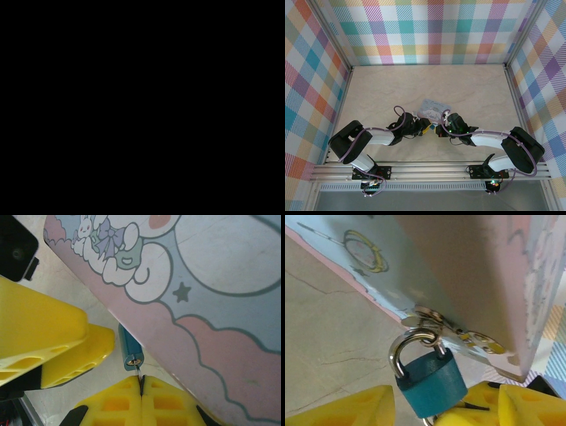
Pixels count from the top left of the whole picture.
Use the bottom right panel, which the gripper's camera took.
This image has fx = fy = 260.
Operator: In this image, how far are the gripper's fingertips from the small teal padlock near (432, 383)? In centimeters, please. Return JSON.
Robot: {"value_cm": 0.9}
